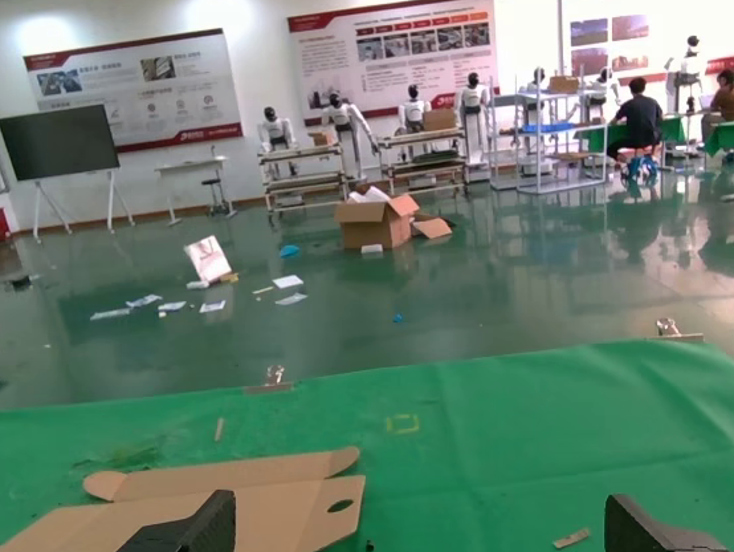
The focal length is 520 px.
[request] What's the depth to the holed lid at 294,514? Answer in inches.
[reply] 18.4 inches
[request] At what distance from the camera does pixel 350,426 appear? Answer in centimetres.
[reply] 63.9 centimetres
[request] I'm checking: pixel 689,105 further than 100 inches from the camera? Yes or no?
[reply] Yes
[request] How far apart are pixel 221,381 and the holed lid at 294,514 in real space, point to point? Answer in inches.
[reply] 92.6 inches
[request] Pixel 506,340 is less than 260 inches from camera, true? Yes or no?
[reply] Yes
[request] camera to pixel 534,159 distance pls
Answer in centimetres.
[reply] 661.9 centimetres
